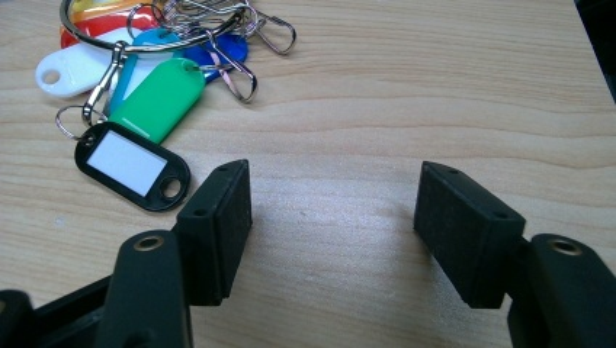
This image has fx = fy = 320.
Question: the green tag located at 153,110 broader than 8.7 millimetres
True or false?
Answer: true

Question: Using depth, how far is the white tag located at 71,68 from the green tag located at 153,110?
Answer: 44 millimetres

Question: I'm curious how long the green tag located at 153,110 is.
Answer: 36 millimetres

